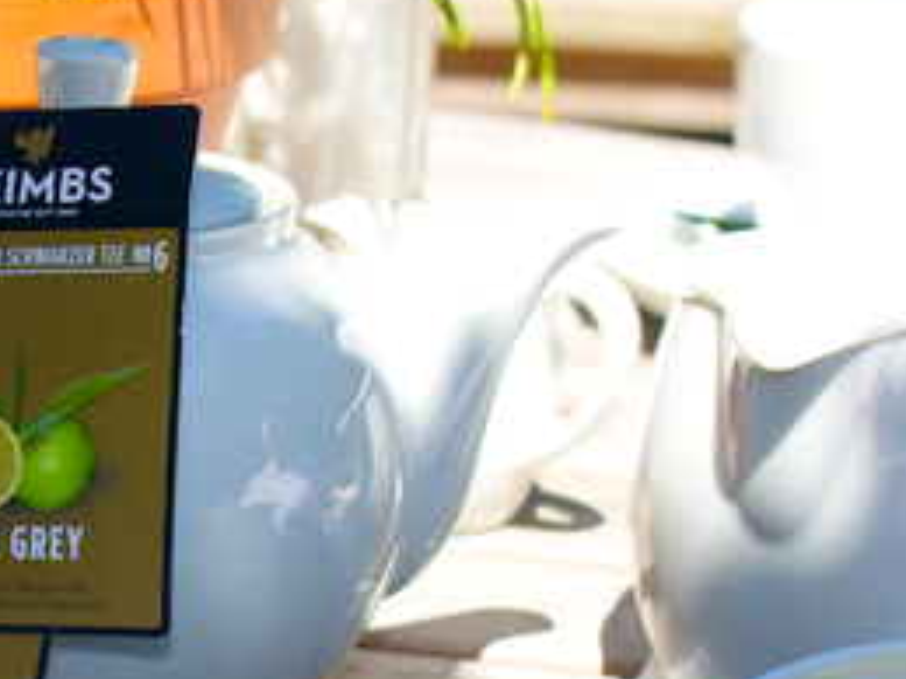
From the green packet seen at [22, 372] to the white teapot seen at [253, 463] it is 47 millimetres.
